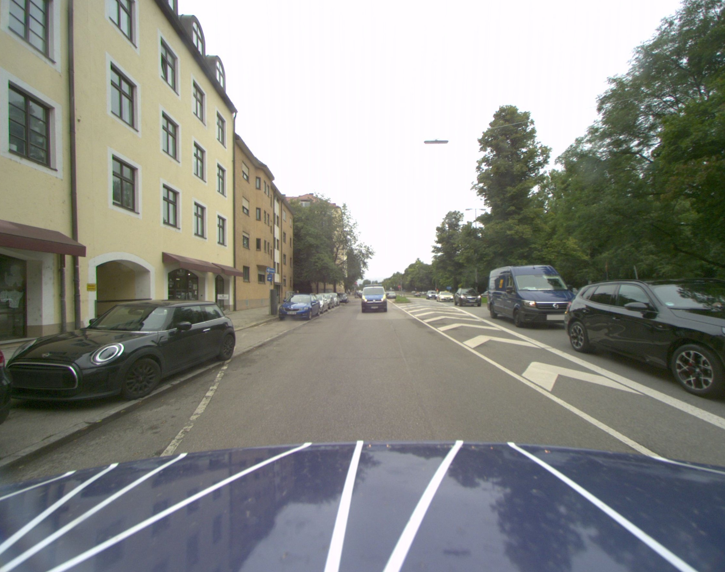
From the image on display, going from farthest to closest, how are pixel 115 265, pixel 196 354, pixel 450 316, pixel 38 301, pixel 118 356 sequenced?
pixel 450 316
pixel 115 265
pixel 38 301
pixel 196 354
pixel 118 356

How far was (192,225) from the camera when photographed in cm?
1602

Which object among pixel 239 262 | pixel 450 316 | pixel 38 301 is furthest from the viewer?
pixel 239 262

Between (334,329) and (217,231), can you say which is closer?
(334,329)

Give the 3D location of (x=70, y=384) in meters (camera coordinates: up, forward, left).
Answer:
(-1.28, 3.74, 3.76)

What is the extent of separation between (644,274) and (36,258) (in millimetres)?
70720

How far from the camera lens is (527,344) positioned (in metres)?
8.57

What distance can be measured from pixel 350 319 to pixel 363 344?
804 cm

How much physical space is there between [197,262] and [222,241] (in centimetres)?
468

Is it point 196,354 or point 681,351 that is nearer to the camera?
point 681,351

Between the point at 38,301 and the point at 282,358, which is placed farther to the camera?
the point at 38,301

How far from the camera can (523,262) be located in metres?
28.5

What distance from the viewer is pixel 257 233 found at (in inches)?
1040

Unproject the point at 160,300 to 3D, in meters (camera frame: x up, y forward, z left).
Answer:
(-0.68, 13.20, 9.10)

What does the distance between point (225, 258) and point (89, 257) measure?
10316mm

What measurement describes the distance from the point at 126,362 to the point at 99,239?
8.71m

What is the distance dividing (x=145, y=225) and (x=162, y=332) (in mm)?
9870

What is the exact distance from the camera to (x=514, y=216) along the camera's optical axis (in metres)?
30.2

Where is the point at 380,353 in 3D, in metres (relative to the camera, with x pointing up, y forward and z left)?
(-1.82, 7.77, -0.50)

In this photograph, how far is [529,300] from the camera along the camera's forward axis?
11.0m

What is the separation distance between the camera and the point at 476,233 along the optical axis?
113 feet

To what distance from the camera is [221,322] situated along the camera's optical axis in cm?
687

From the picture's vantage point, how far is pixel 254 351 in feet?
28.1
